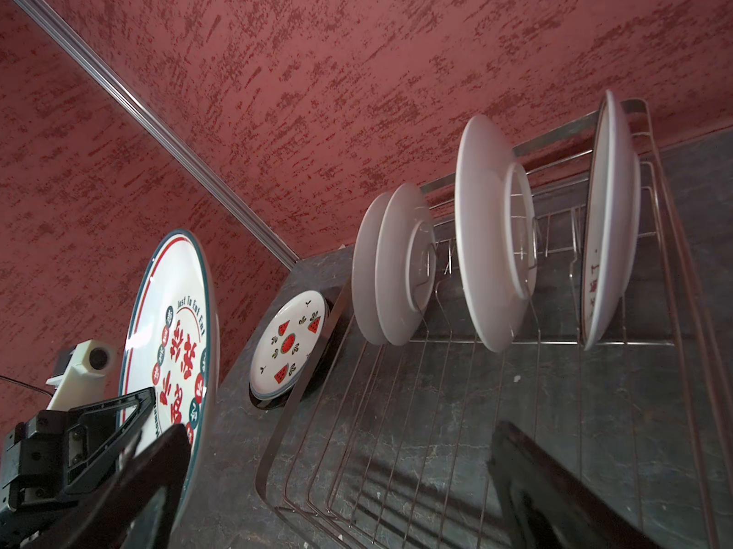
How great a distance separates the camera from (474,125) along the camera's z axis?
251mm

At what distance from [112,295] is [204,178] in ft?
1.144

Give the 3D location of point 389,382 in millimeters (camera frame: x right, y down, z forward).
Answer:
(28, 134, 420)

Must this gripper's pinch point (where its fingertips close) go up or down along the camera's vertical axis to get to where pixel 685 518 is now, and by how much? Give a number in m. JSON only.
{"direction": "down", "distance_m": 0.091}

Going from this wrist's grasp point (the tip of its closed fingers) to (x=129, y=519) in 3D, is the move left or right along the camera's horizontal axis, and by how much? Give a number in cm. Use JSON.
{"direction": "left", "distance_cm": 4.4}

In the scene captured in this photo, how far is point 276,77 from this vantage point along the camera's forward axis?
20.24 inches

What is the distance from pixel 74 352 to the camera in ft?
0.937

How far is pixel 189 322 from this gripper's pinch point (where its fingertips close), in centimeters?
18.2

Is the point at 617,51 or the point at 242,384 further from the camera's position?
the point at 242,384

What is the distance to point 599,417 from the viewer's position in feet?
0.879

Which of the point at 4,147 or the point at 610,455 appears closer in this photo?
the point at 610,455

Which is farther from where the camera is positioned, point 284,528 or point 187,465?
point 284,528

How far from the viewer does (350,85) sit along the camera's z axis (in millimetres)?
481

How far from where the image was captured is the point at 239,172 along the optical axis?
2.473ft

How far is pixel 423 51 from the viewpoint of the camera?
0.415m

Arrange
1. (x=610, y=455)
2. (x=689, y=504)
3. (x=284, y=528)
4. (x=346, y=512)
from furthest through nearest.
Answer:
(x=284, y=528) > (x=346, y=512) > (x=610, y=455) > (x=689, y=504)

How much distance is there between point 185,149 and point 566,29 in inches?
31.23

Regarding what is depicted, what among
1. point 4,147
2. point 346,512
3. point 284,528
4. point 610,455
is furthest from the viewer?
point 4,147

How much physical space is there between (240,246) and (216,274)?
0.106m

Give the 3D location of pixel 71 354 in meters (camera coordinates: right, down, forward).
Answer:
(-0.302, 0.077, 0.286)

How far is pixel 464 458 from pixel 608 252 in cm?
21.6

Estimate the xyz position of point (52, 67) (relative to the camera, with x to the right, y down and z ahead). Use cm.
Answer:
(-67.9, -41.7, 58.9)

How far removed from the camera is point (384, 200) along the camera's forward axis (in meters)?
0.359

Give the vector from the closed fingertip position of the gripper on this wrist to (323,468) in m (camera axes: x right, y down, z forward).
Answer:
(-0.048, 0.183, 0.301)

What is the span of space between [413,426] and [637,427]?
0.191 metres

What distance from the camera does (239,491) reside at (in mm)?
460

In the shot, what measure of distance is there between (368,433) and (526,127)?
437 millimetres
